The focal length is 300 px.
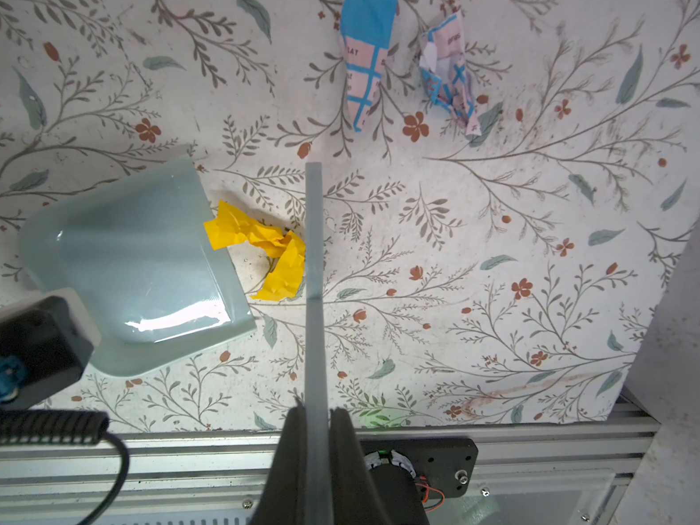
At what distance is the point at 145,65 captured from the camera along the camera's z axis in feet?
0.555

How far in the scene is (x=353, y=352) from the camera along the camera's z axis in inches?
10.45

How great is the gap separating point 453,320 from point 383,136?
0.521 feet

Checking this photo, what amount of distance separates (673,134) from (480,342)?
0.684ft

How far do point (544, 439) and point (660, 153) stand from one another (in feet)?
0.907

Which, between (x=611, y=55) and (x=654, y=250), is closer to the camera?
(x=611, y=55)

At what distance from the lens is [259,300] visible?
0.761 feet

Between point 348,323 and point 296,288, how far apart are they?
5.6 centimetres

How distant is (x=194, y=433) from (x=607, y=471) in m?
0.458

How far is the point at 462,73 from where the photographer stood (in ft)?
0.629

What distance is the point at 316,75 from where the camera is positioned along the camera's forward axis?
191 mm

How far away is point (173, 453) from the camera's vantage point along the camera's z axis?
26.6 centimetres

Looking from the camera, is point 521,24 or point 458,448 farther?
point 458,448

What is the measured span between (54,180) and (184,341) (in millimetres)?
137

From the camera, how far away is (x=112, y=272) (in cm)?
20.1

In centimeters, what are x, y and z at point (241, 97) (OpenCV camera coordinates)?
(-7.1, -10.0, 18.6)

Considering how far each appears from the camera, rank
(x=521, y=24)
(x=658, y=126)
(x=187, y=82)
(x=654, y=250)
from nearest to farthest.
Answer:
1. (x=187, y=82)
2. (x=521, y=24)
3. (x=658, y=126)
4. (x=654, y=250)

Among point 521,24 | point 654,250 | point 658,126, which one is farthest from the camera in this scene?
point 654,250

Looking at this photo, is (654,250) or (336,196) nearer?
(336,196)

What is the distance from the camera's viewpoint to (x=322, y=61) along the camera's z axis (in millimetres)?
189

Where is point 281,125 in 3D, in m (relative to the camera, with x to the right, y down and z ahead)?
(-0.047, -0.087, 0.196)

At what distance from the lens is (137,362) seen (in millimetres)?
214

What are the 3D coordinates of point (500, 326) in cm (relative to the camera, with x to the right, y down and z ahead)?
(13.3, 5.4, 28.5)
